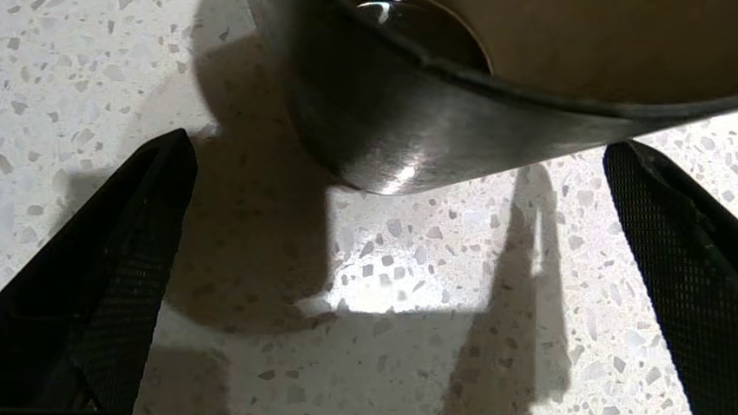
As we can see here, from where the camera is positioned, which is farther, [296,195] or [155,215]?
[296,195]

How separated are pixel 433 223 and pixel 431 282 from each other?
0.016 meters

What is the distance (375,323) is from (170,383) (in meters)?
0.055

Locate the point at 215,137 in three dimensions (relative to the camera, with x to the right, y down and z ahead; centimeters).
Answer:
(-4.2, -1.9, 15.5)

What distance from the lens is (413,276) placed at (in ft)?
0.518

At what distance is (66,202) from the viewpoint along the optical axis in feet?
0.488

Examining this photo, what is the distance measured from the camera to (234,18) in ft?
0.524

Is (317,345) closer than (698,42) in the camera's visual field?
No

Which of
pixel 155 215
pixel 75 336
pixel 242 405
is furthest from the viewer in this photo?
pixel 242 405

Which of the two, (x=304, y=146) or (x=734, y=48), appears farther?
(x=304, y=146)

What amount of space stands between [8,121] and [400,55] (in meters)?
0.145

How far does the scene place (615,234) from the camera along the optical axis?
167 mm

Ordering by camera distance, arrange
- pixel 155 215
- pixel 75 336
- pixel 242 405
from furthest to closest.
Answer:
pixel 242 405 → pixel 155 215 → pixel 75 336

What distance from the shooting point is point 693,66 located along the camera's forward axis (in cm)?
7.9

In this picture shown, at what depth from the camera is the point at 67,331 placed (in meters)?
0.069

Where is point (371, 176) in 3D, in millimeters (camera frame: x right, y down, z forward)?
(0, -7, 122)

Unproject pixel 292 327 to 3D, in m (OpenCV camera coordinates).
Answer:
(-0.021, 0.032, 0.152)

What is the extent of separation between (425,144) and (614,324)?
0.120m

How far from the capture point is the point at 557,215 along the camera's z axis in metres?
0.165

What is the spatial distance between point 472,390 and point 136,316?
100 mm

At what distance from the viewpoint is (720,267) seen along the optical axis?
0.083 meters

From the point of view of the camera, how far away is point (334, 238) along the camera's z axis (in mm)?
156

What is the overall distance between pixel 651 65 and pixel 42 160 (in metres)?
0.145
